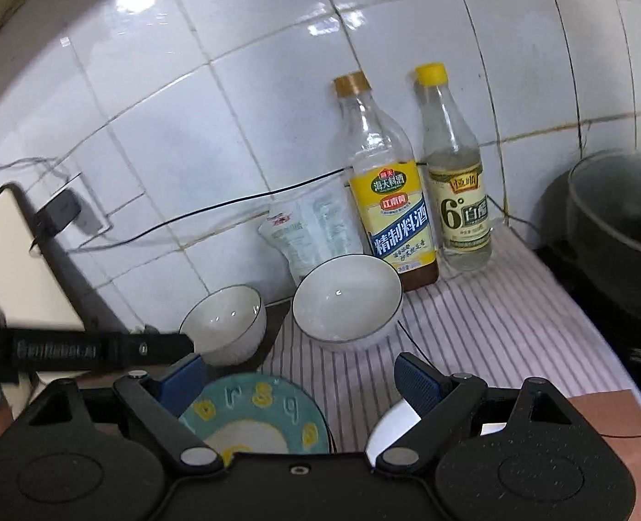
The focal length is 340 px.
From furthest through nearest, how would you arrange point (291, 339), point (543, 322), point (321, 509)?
1. point (291, 339)
2. point (543, 322)
3. point (321, 509)

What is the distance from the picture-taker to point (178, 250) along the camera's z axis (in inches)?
18.16

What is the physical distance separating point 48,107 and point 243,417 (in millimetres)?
475

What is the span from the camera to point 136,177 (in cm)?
39.5

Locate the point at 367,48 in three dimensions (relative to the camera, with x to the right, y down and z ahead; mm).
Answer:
(57, -240, 330)

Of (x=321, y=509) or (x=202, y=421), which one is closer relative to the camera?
(x=321, y=509)

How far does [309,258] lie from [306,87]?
0.207 meters

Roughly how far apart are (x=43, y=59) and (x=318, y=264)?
480 millimetres

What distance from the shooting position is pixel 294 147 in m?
0.393

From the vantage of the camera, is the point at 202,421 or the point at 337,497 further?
the point at 202,421

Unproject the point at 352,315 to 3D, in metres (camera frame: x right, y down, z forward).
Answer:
(0.038, 0.064, 0.394)

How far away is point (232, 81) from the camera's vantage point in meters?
0.342

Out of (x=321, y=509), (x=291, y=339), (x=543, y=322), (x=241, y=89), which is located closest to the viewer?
(x=321, y=509)

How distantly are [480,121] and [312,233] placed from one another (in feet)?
0.868

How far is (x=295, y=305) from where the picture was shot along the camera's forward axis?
0.374 metres

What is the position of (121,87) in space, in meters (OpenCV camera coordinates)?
(-0.240, -0.218, 0.327)

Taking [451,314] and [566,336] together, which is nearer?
[566,336]

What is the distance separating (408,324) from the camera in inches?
14.92

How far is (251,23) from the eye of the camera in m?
0.307

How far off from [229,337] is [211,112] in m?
0.295

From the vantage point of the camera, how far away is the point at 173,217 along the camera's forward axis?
432 millimetres

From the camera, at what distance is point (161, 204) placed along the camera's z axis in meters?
0.420

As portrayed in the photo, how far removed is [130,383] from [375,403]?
27.7 cm
